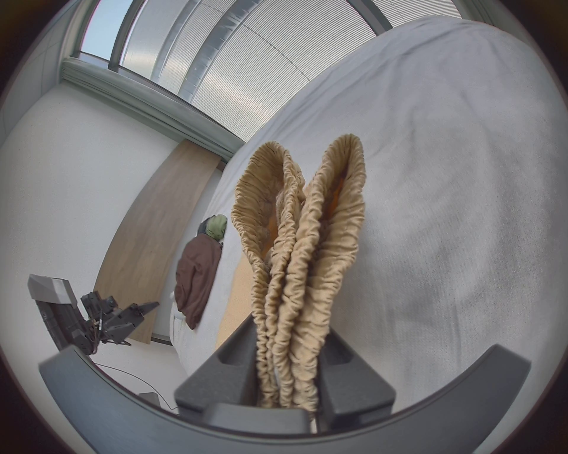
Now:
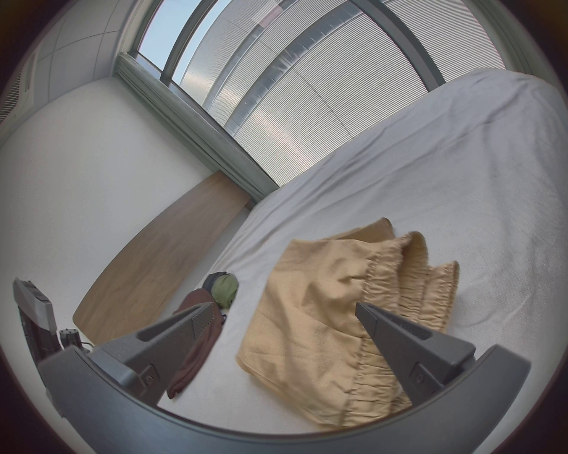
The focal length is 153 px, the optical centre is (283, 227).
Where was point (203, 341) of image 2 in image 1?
[208, 266]
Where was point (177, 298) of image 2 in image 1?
[177, 262]
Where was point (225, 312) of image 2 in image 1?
[222, 240]
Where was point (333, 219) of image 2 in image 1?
[288, 144]
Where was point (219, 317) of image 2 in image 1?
[217, 245]
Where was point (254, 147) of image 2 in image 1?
[215, 109]
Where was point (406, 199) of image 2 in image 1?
[333, 115]
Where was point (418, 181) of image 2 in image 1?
[343, 102]
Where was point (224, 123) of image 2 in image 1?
[177, 93]
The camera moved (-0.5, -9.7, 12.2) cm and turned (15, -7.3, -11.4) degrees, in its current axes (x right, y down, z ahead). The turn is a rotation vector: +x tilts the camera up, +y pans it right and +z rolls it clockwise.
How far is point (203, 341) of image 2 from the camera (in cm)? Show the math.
Match in image 1: (208, 266)
Lens distortion: too large to triangulate
Depth by eye ≈ 30.8 cm
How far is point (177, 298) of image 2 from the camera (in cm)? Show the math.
Match in image 1: (177, 262)
Lens distortion: too large to triangulate
Depth by eye ≈ 71.5 cm
